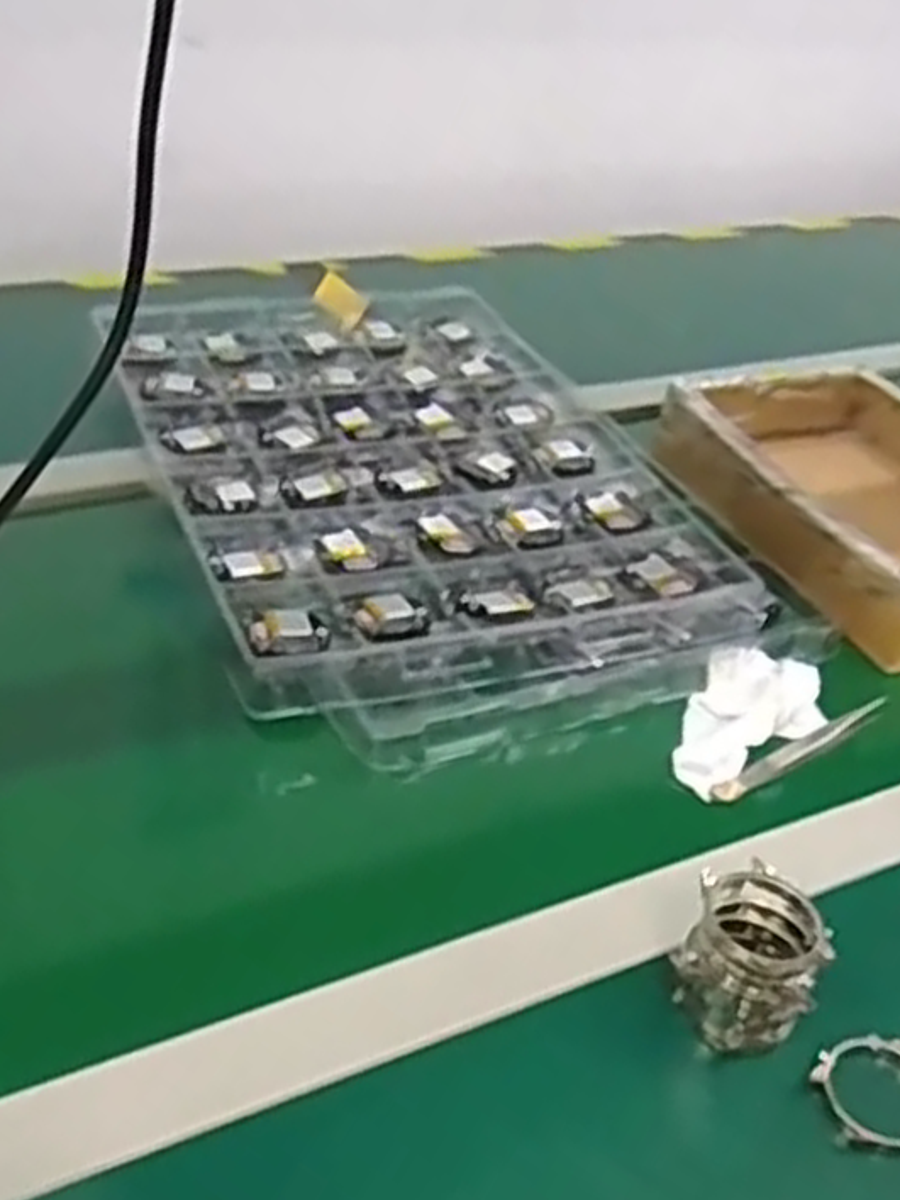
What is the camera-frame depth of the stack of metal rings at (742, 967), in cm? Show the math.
Edges: (755, 858), (754, 1053)
Actual span across the line of sight ≈ 7.7 cm
Span in pixels = √((755 − 754)² + (1053 − 858)²) = 195 px
Focal length ≈ 1240 px
Distance = focal length × actual span ÷ span in pixels = 1240 × 7.7 ÷ 195 = 49.0 cm
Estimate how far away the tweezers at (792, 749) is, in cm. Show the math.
Edges: (710, 795), (886, 702)
Actual span across the line of sight ≈ 10.3 cm
Span in pixels = √((886 − 710)² + (795 − 702)²) = 199 px
Distance = focal length × actual span ÷ span in pixels = 1240 × 10.3 ÷ 199 = 64.2 cm
